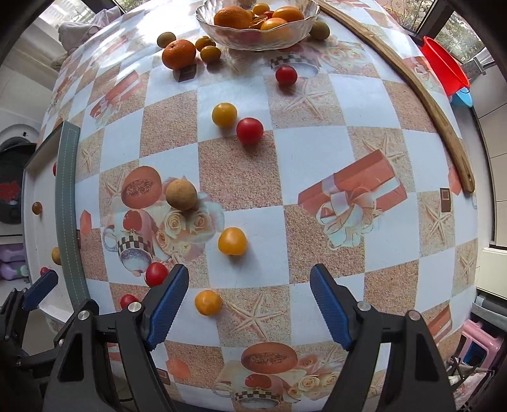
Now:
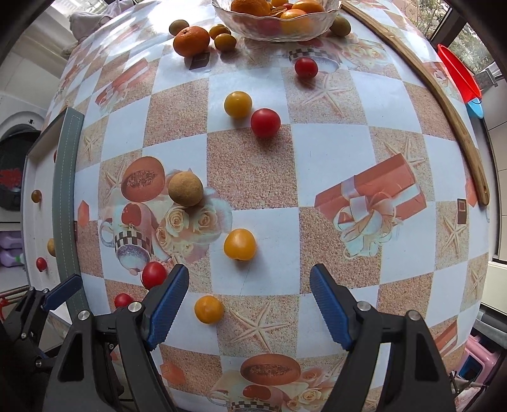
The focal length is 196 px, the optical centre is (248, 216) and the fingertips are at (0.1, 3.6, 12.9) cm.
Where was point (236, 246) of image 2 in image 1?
[229, 243]
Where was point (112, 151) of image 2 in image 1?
[110, 162]
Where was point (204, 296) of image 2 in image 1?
[203, 291]
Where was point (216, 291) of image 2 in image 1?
[214, 286]
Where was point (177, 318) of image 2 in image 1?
[178, 316]
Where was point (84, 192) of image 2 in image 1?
[85, 202]
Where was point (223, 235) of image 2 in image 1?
[216, 234]
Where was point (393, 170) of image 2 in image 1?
[372, 166]
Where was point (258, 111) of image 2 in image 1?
[242, 120]
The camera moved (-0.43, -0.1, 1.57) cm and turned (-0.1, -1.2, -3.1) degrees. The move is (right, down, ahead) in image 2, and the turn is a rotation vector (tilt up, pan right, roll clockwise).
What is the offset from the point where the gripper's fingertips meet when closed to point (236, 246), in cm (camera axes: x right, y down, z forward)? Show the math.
Same point in image 1: (229, 243)
Lens distortion: small
With the camera's turn undone = (229, 243) rotated by (0.1, 1.2, 3.1) degrees = (232, 242)
Parallax in x = 232 - 236 = -4 px, too small to triangulate
Depth ≈ 12.2 cm
Right of the camera = (x - centre x) * depth / focal length = (236 - 248) * 12.2 / 196 = -0.7 cm
Down from the camera = (y - centre y) * depth / focal length = (246 - 216) * 12.2 / 196 = 1.9 cm
Offset = (right, down, depth) - fingertips = (-0.7, 1.9, 12.2) - (0.1, 3.6, 12.9) = (-0.8, -1.7, -0.7) cm
Would closing now pinch that exact spot? no
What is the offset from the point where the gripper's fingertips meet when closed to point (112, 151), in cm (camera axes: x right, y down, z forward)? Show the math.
Same point in image 1: (110, 162)
Lens distortion: too large to triangulate
Depth ≈ 16.1 cm
Right of the camera ≈ -14.4 cm
Down from the camera ≈ -6.9 cm
Offset = (right, down, depth) - fingertips = (-14.4, -6.9, 16.1) - (0.1, 3.6, 12.9) = (-14.5, -10.5, 3.2) cm
Would closing now pinch that exact spot? no
